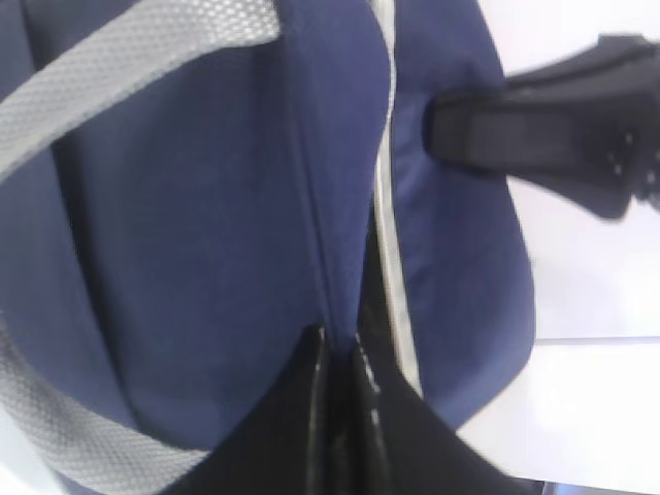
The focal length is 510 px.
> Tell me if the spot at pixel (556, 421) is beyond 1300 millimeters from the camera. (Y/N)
N.
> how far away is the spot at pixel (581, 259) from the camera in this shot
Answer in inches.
28.1 inches.
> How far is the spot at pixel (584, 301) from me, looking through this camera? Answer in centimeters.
74.1 centimeters.
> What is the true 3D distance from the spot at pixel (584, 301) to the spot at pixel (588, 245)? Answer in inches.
3.6 inches.
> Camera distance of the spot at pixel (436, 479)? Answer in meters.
0.063 meters.
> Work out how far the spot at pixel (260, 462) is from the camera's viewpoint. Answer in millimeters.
67 millimeters.
